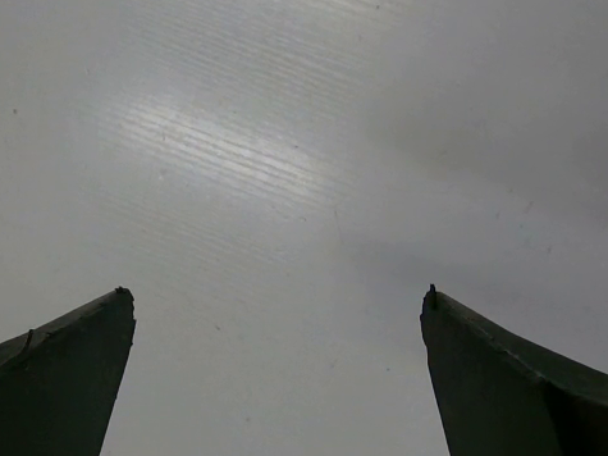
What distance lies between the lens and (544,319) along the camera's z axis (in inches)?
9.74

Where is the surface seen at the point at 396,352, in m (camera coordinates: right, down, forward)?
(0.051, 0.069, 0.279)

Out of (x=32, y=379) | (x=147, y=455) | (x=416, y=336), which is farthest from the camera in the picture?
(x=147, y=455)

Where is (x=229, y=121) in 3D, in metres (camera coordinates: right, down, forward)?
(-0.039, -0.056, 0.265)

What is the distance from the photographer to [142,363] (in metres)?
0.343

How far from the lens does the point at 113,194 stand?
305 mm

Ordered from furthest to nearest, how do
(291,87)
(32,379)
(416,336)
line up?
1. (416,336)
2. (291,87)
3. (32,379)

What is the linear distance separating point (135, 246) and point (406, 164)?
0.174m

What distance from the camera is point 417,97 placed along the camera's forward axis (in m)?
0.233

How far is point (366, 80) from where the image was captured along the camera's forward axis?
0.238 m

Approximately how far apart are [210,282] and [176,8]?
0.500 ft

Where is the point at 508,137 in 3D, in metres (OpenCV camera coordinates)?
(0.091, -0.040, 0.227)

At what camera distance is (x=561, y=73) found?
0.698 ft

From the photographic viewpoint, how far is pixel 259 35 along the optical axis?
0.808ft

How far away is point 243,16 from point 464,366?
7.88 inches

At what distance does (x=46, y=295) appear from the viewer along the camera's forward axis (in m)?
0.351

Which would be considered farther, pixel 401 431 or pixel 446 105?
pixel 401 431

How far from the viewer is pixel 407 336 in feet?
0.898

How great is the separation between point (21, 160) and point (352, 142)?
21.8 centimetres

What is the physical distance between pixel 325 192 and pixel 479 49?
0.097 metres

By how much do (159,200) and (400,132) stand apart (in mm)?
145

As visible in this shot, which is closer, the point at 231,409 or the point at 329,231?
the point at 329,231

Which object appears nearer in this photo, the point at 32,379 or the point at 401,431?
the point at 32,379
